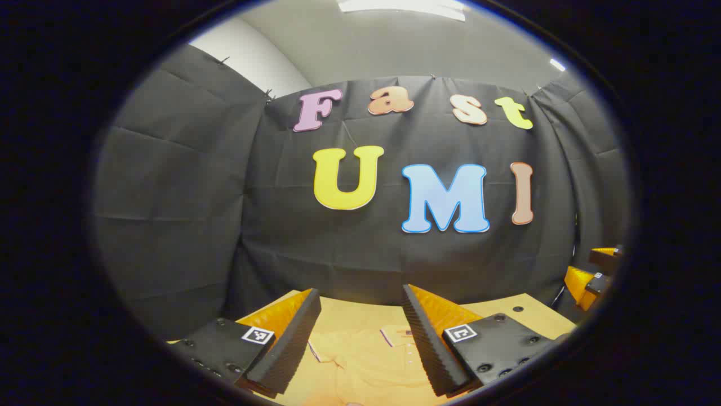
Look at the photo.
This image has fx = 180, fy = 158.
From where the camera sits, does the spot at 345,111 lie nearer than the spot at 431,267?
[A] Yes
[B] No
[B] No
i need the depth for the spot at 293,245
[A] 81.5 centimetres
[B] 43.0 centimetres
[A] 81.5 centimetres
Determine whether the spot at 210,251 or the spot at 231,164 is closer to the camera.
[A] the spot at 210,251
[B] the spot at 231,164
[A] the spot at 210,251
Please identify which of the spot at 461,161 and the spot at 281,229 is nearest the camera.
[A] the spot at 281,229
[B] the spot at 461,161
[B] the spot at 461,161
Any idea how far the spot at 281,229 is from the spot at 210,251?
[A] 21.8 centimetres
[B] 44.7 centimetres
[B] 44.7 centimetres
